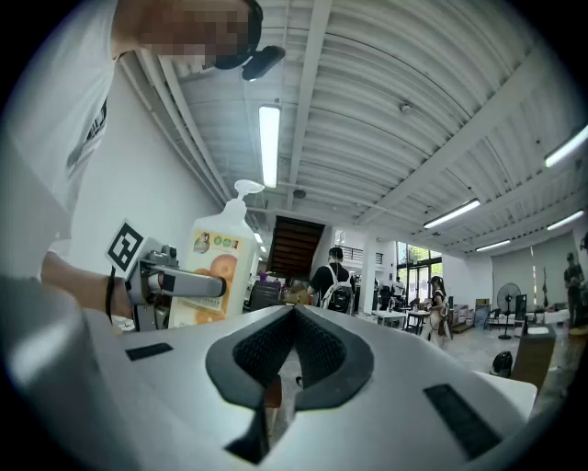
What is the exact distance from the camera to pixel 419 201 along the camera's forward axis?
2048 millimetres

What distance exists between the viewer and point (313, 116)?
1.230 metres

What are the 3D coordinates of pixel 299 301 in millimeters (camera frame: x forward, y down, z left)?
(2488, 1255, -82)

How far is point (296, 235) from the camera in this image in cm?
376.9

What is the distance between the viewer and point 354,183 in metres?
2.121

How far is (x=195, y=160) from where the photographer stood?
1.488 m

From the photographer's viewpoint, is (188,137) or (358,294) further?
(358,294)

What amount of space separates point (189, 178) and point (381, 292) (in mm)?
5581

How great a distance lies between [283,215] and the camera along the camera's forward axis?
317.2cm

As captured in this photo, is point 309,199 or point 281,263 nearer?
point 309,199

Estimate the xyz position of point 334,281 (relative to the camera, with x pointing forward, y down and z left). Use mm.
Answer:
(1373, 476, -417)

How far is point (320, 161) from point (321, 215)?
135.3cm

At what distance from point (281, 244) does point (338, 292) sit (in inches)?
111.93

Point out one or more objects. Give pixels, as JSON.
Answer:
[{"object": "bottle", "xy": [221, 268]}]

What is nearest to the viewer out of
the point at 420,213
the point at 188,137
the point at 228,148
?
the point at 188,137

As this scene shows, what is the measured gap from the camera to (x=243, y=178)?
2.465 metres

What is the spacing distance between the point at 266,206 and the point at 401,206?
285.8 centimetres

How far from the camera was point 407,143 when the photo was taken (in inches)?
46.78
